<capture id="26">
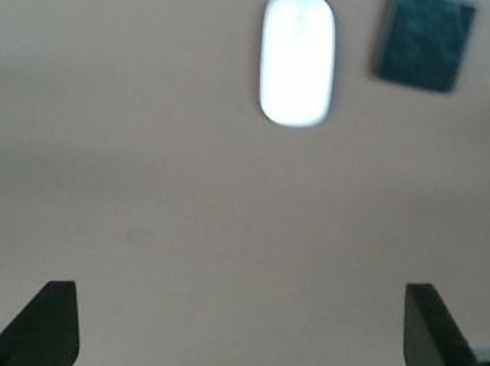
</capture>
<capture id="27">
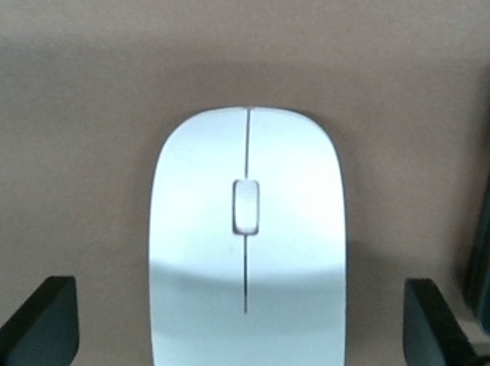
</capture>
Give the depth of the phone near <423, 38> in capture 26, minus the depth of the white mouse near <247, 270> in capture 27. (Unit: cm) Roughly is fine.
32 cm.

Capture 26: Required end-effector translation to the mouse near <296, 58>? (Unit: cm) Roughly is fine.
Right: 3 cm, then up: 7 cm, then forward: 31 cm.

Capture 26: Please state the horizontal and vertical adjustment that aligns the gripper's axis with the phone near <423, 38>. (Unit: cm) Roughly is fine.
Right: 14 cm, then up: 9 cm.

